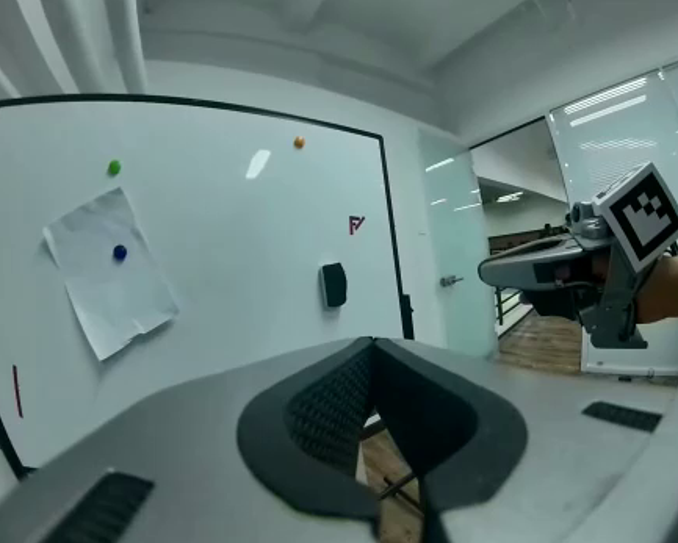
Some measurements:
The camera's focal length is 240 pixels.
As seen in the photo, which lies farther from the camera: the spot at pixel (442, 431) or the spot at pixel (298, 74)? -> the spot at pixel (298, 74)
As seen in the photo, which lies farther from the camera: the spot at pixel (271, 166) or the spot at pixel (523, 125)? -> the spot at pixel (523, 125)
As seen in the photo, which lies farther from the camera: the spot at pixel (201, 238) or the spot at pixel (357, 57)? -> the spot at pixel (357, 57)
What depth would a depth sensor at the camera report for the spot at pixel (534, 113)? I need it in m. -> 1.44 m
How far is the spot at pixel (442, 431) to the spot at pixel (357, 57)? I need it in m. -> 2.63 m
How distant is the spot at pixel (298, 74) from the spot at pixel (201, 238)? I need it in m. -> 1.68 m
